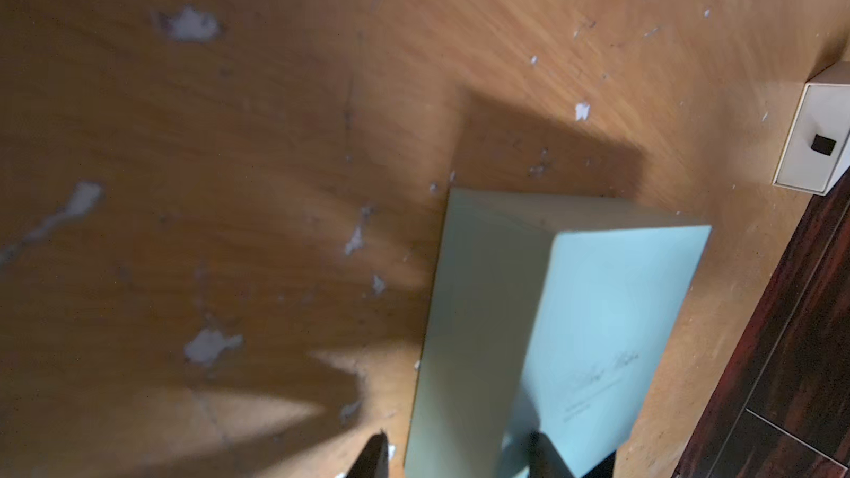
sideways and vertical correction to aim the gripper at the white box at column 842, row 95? Right 296 millimeters and up 63 millimeters.
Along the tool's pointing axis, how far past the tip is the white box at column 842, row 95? 221 millimeters.
